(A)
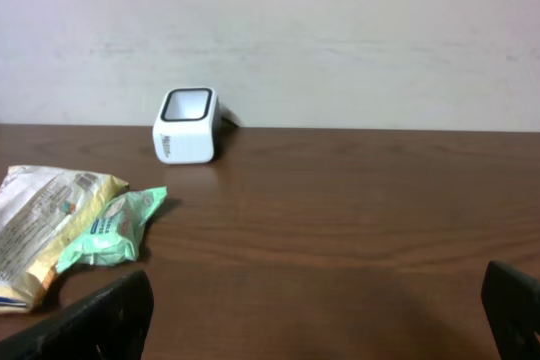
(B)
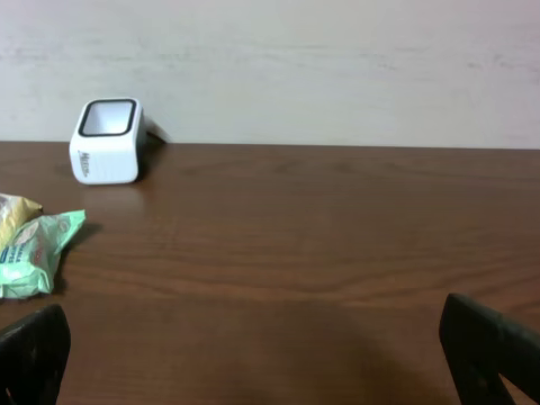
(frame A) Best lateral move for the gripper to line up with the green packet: left.
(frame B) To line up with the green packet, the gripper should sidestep left.
